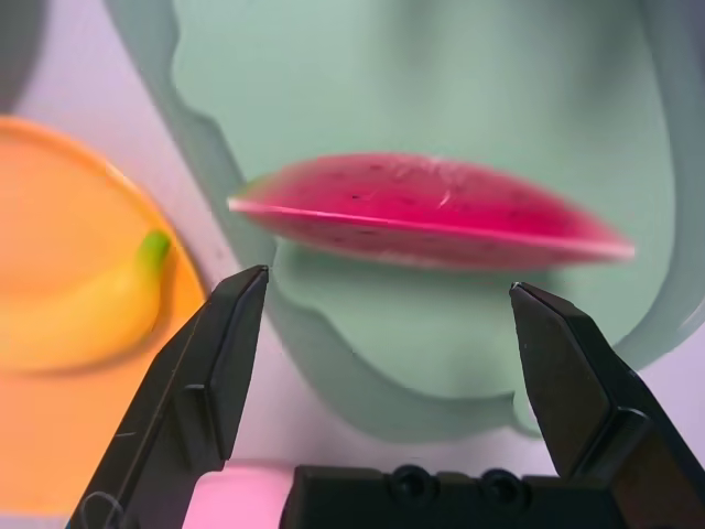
Input: What is the distance between the camera and the yellow banana seen at x=87, y=314? Answer in mm. Leave out the unit.
Output: 187
Input: Give me the range from the camera to pixel x=20, y=152. Answer in mm. Leave out the unit.
Output: 195
Input: Along the viewing direction, how far away is pixel x=139, y=287? Answer in mm. Leave out the unit.
Output: 188
Input: What's the depth to pixel x=83, y=352? Answer in mm. Leave out the unit.
Output: 192
Input: distance the yellow banana seen at x=87, y=314 and pixel x=20, y=152
Answer in mm. Leave out the unit.
Output: 80
Input: So how far away from us is pixel x=499, y=64 in this picture? Answer in mm. Leave out the unit.
Output: 183
Input: Tell me the distance from the viewpoint to pixel x=106, y=285. Answer in mm. Leave out the unit.
Output: 189
Input: What depth does the camera see pixel x=575, y=165 at? Answer in mm. Leave out the unit.
Output: 188
